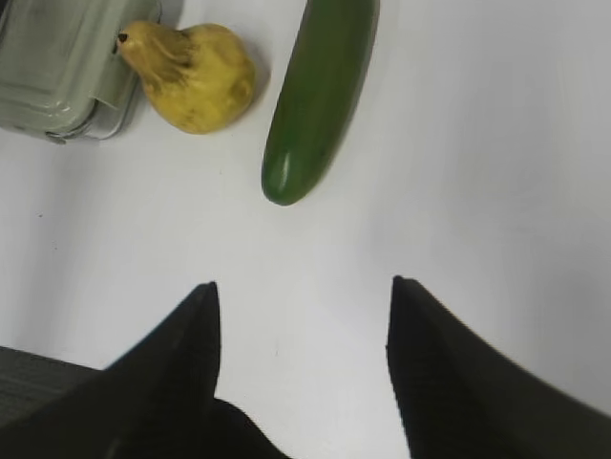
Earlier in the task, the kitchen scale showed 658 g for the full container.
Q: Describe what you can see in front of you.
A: A dark green cucumber and a yellow pear-shaped item lie on a white surface, next to a grey-green box in the upper left corner. My two dark gripper fingers reach in from the bottom of the view, with nothing held between them.
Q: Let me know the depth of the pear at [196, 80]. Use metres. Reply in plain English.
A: The camera is separated from the pear at [196, 80] by 0.290 metres.
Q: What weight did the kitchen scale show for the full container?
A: 658 g
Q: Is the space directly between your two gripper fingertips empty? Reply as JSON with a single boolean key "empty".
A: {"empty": true}
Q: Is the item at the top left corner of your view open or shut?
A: It looks shut.
